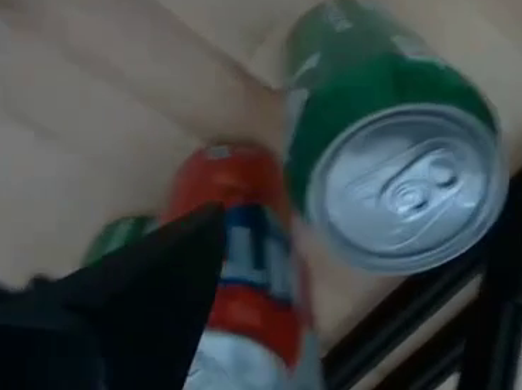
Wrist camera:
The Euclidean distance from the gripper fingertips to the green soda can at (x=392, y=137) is 0.8 inches.
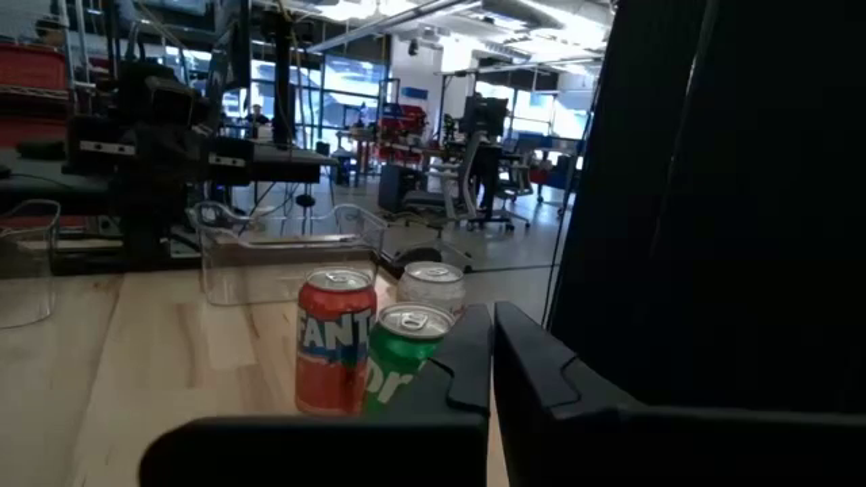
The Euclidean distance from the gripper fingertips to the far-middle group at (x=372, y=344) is 7.9 inches.
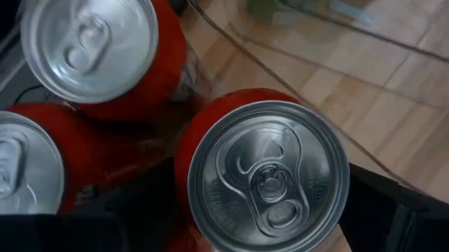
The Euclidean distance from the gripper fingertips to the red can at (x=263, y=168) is 1.4 inches.
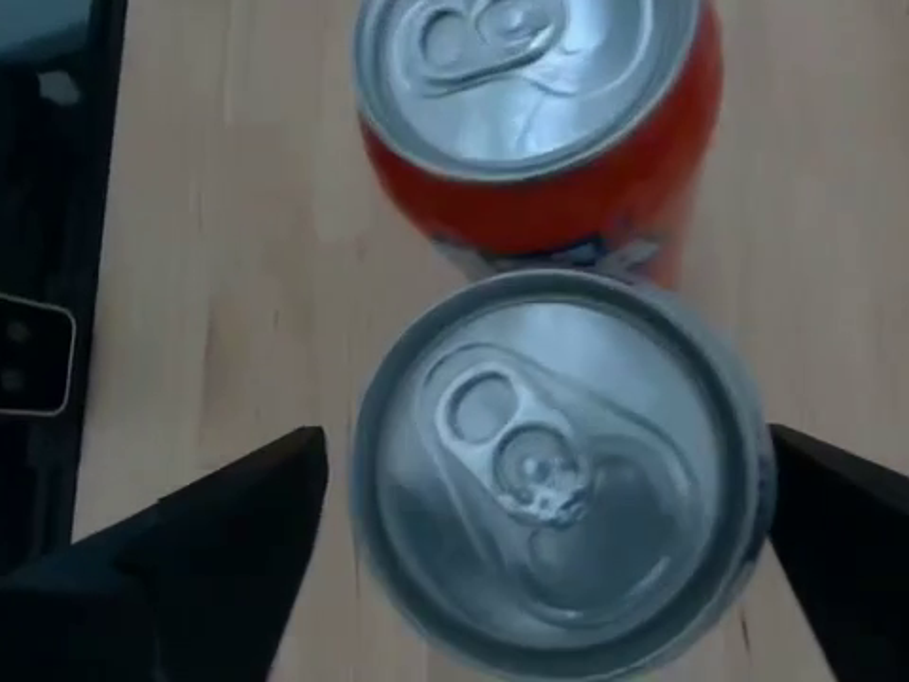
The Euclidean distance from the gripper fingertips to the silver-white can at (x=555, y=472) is 1.2 inches.
